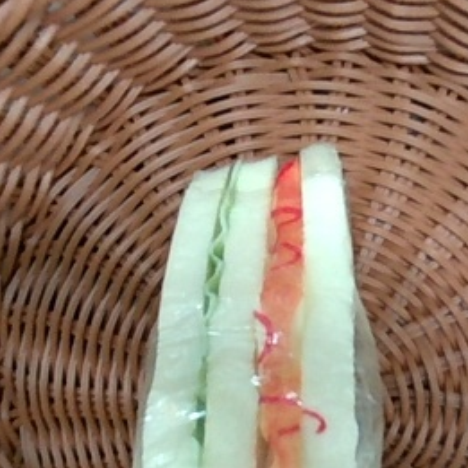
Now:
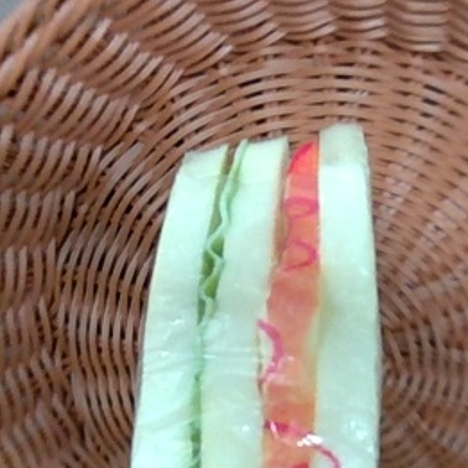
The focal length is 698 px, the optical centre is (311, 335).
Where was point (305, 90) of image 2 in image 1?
[279, 107]
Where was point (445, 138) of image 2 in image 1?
[435, 159]
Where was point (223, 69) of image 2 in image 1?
[187, 85]
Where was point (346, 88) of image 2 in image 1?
[325, 105]
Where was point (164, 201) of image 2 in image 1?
[124, 229]
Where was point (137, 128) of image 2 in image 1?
[91, 151]
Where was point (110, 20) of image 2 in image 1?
[56, 26]
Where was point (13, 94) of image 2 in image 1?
out of view
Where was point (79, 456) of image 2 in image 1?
out of view
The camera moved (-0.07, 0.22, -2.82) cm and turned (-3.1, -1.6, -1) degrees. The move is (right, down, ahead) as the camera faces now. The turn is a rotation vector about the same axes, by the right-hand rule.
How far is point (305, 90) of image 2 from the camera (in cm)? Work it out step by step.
Match in image 1: (279, 107)
Lens distortion: small
With the camera's turn undone = (279, 107) rotated by (3.1, 1.6, 1) degrees = (302, 64)
Disparity in y = 64 - 90 = -26 px
Pixels from centre = 64 - 335 = -271 px
Depth = (focal length × move down - pixels from centre × move ahead) / disparity = (698 × 0.22 - (-271) × (-2.82)) / (-26) = (153.56 - 764.22) / (-26) = -610.66 / (-26) = 23.5 cm
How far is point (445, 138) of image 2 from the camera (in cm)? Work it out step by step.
Match in image 1: (435, 159)
Lens distortion: small
With the camera's turn undone = (435, 159) rotated by (3.1, 1.6, 1) degrees = (461, 120)
Disparity in y = 120 - 138 = -18 px
Pixels from centre = 120 - 335 = -215 px
Depth = (focal length × move down - pixels from centre × move ahead) / disparity = (698 × 0.22 - (-215) × (-2.82)) / (-18) = (153.56 - 606.3) / (-18) = -452.74 / (-18) = 25.2 cm
